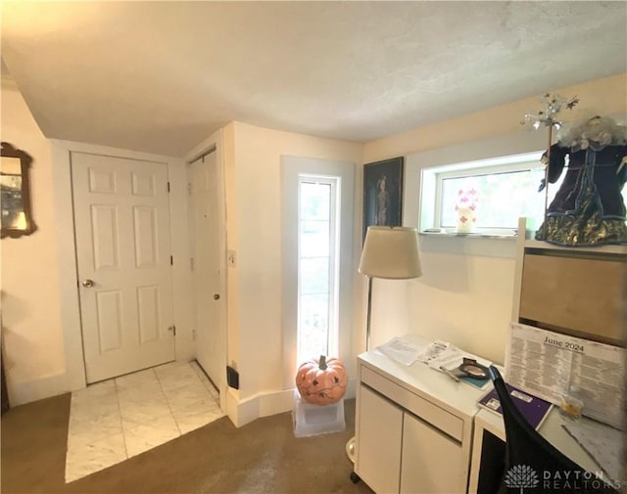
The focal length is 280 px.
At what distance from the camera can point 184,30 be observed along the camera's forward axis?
0.88 metres

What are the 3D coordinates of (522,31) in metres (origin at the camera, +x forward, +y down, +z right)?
(0.88, -0.67, 0.65)

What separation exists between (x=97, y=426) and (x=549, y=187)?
2.95m

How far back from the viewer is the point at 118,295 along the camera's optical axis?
8.11 ft

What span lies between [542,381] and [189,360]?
9.21 ft

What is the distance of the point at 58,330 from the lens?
7.39ft

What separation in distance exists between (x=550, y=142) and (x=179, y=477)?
2398 mm

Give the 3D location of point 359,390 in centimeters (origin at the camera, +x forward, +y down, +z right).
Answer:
(152, 78, 25)

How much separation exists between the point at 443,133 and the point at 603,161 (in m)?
0.86

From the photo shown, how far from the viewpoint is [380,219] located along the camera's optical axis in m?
2.12

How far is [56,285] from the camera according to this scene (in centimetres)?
222

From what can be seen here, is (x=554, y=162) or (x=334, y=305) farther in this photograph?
(x=334, y=305)

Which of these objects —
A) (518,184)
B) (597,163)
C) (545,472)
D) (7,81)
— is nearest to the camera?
(545,472)

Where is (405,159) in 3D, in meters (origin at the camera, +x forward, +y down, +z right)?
(1.93, -0.59, 0.62)

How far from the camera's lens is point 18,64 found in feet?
3.55

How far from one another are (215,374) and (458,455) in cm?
192

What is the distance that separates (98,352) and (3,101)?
78.9 inches

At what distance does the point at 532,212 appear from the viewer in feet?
4.79

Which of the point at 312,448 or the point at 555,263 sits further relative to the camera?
the point at 312,448

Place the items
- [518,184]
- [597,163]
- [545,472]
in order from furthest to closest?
[518,184] > [597,163] > [545,472]

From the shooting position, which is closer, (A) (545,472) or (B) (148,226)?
(A) (545,472)

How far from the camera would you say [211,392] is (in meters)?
2.31

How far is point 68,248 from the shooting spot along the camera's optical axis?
87.4 inches
